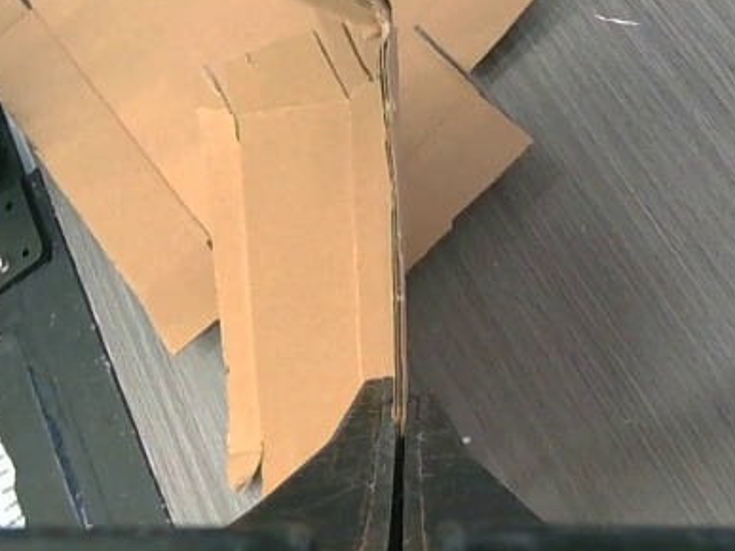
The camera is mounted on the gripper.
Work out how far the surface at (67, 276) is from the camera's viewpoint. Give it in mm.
522 millimeters
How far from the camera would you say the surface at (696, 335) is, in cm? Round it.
35 centimeters
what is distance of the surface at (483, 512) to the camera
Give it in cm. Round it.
8 centimeters
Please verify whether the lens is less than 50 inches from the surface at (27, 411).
yes
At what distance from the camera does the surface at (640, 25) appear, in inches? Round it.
15 inches
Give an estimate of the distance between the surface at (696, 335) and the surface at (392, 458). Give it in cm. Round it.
30 centimeters
